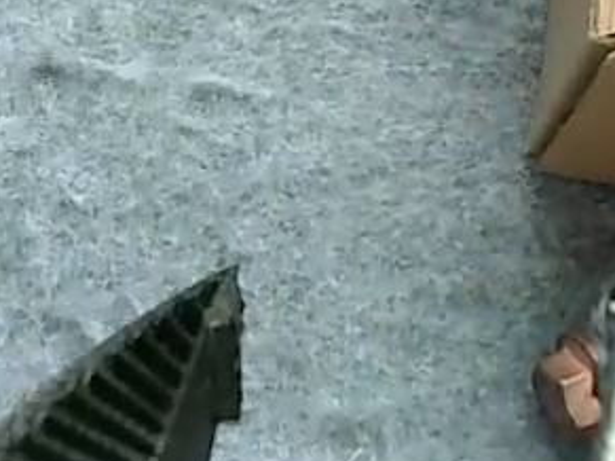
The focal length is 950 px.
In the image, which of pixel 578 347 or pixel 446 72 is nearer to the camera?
pixel 578 347

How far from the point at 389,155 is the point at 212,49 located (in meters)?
0.044

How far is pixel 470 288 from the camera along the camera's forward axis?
0.183 m

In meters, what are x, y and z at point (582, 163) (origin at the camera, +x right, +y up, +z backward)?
(0.051, 0.013, -0.179)

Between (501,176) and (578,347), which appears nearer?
(578,347)

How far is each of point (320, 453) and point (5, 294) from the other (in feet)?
0.224

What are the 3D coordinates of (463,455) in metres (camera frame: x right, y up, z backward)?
(0.028, -0.040, -0.175)

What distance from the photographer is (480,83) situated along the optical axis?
0.195 metres

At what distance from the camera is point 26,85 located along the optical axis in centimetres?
20.0

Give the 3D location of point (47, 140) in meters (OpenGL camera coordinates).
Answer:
(-0.054, 0.019, -0.196)

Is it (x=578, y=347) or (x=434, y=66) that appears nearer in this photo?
(x=578, y=347)

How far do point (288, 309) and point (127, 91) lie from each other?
2.27 inches

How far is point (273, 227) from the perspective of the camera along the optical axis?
188 millimetres

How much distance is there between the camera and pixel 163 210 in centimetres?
19.1

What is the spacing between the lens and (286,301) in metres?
0.184

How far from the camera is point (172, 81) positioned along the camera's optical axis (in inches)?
7.82

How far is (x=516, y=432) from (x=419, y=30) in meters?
0.083

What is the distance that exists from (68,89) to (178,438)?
113 mm

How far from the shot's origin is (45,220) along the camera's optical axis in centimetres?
19.1

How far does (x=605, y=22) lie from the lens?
13.9 cm
